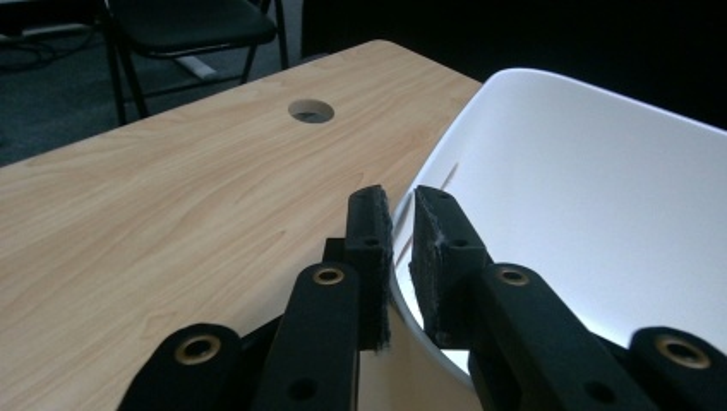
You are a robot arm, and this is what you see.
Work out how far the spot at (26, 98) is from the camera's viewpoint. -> 126.8 cm.
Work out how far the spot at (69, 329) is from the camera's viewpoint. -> 20.6 cm.
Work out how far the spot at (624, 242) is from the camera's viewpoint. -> 23.4 cm.
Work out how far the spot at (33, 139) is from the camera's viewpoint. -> 113.5 cm.
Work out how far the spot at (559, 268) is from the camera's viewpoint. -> 25.2 cm.
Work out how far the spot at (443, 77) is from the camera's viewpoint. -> 52.1 cm.
